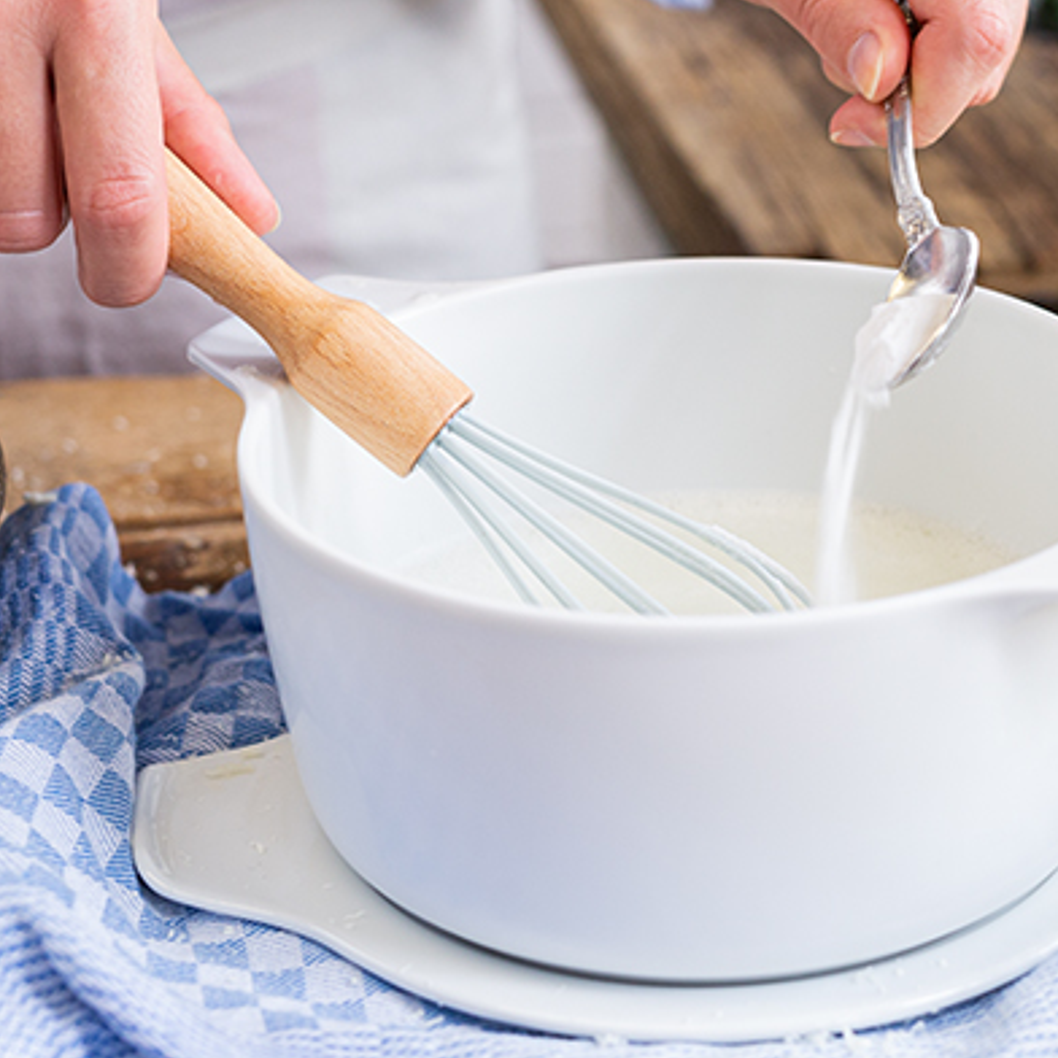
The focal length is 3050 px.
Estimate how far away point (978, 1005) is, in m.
0.66
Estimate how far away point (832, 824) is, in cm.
62.6
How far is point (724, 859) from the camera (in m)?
0.63
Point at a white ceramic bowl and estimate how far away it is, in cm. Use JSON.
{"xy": [730, 705], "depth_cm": 60.7}
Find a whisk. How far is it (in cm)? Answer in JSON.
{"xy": [441, 427], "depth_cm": 68.7}
